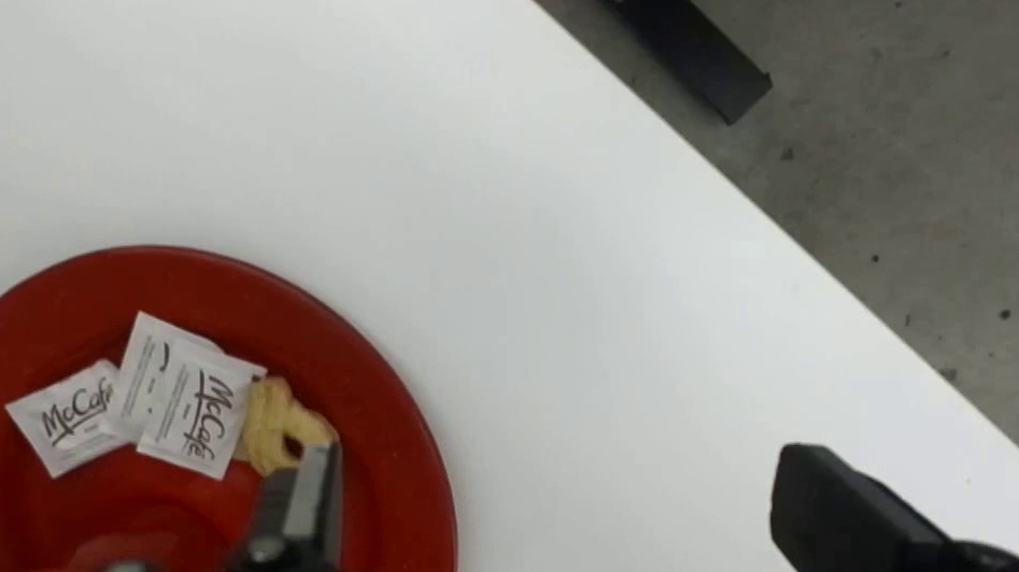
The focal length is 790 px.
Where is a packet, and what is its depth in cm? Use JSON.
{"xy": [61, 412], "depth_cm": 38.0}
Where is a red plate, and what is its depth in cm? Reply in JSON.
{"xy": [13, 517], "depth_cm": 39.7}
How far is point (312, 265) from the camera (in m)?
0.350
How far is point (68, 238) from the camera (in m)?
0.369
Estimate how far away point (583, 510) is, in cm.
35.3
